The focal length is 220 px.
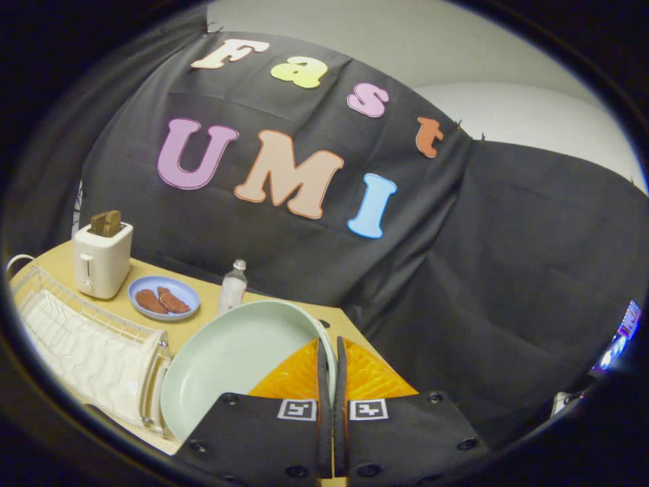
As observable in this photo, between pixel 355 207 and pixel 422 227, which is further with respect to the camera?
pixel 422 227

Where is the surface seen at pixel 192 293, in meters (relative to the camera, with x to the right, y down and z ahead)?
(-0.407, 0.169, 0.577)

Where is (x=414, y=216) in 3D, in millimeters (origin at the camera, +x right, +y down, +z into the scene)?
(440, -154, 1018)

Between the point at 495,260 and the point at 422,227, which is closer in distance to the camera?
the point at 495,260

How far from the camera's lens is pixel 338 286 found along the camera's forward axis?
0.973m

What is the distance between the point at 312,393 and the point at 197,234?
86.8 centimetres

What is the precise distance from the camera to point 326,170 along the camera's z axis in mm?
880

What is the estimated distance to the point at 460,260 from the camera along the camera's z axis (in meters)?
0.962

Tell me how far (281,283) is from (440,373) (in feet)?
2.974

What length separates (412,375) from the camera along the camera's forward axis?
0.866m

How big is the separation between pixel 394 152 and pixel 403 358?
120.2 centimetres

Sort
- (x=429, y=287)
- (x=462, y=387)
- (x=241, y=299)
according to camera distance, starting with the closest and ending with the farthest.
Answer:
(x=241, y=299) < (x=462, y=387) < (x=429, y=287)

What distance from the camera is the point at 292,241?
90.9cm

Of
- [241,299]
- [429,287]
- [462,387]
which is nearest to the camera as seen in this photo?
[241,299]

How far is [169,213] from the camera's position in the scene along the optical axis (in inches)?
28.23

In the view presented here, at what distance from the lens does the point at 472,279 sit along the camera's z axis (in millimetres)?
872

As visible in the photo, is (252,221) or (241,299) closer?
(241,299)

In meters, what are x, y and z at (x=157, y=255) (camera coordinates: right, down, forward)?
(-0.701, 0.047, 0.737)

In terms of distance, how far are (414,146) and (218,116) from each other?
3.127 feet

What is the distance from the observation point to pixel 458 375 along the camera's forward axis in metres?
0.696

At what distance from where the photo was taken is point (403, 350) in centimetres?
98.5

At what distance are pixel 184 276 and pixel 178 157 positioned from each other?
53.2 centimetres

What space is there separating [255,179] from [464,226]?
3.417 ft
